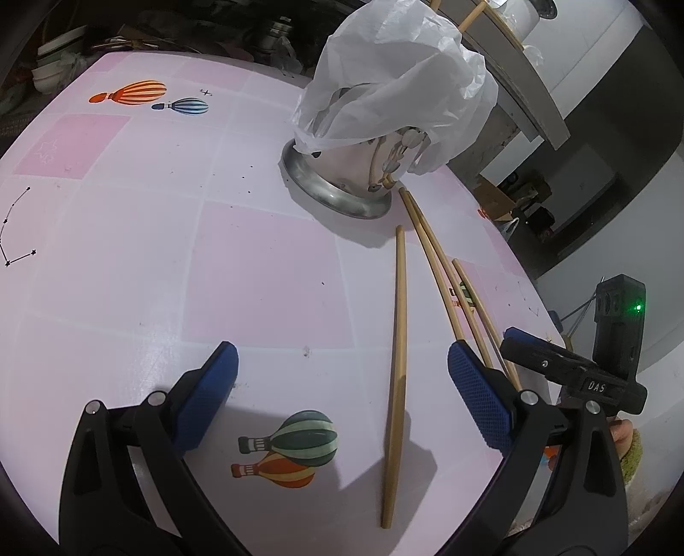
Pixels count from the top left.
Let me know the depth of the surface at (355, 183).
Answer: about 20.4 cm
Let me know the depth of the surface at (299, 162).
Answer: about 21.2 cm
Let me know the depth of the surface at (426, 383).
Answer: about 16.5 cm
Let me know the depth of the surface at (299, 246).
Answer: about 17.3 cm
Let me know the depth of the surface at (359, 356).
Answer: about 15.1 cm
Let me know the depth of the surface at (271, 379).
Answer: about 11.8 cm
